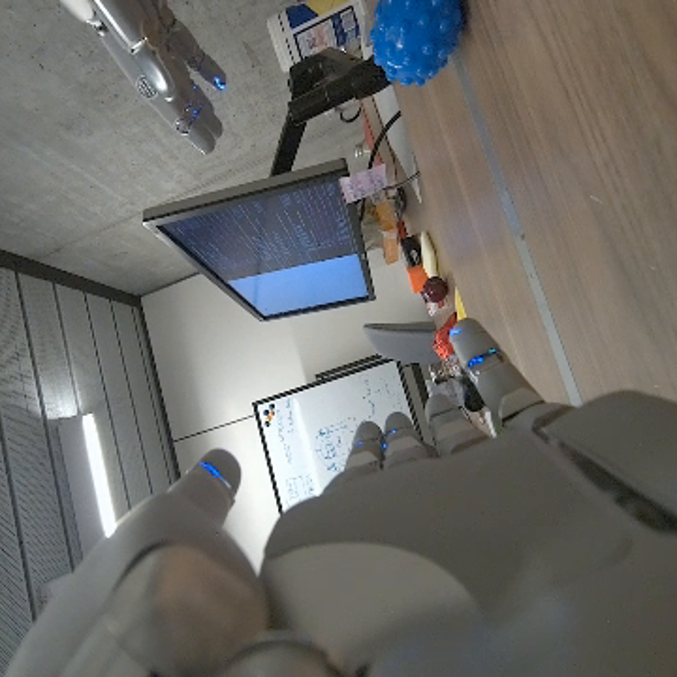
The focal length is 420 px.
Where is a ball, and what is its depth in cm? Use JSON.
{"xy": [418, 36], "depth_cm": 26.9}
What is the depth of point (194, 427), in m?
2.561
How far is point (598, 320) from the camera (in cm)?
22.1
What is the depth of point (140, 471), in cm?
224.5
